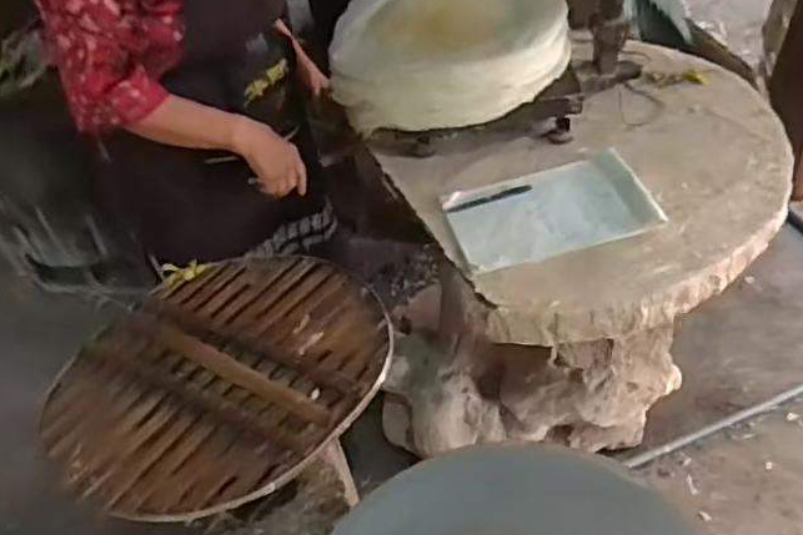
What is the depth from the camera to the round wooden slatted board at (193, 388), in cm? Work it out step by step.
Edge pixels: (74, 493), (364, 282)
Physical size across the line of sight ≈ 42.0 cm
Apparent size = √((364 − 74)² + (493 − 282)²) = 359 px
Focal length ≈ 730 px
Distance from the camera = focal length × physical size / apparent size = 730 × 42.0 / 359 = 85.4 cm
